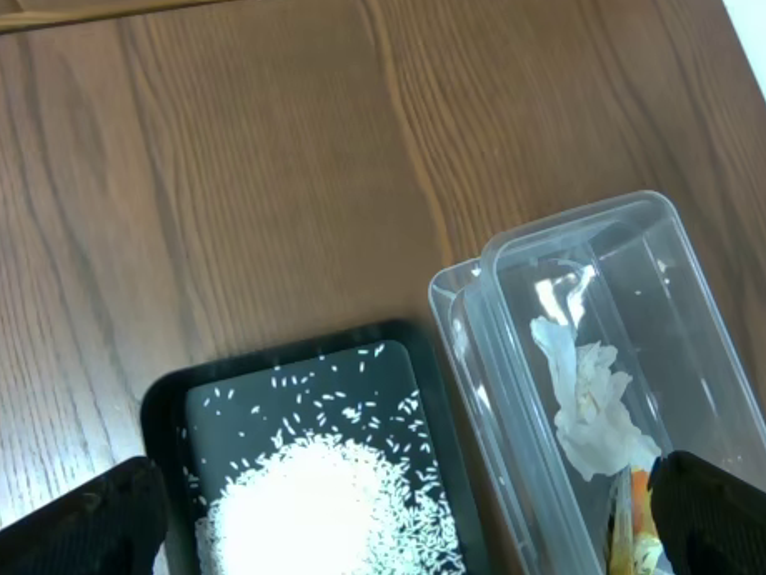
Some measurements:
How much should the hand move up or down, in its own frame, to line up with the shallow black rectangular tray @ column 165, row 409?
0.157 m down.

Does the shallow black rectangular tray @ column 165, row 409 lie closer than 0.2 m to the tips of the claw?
No.

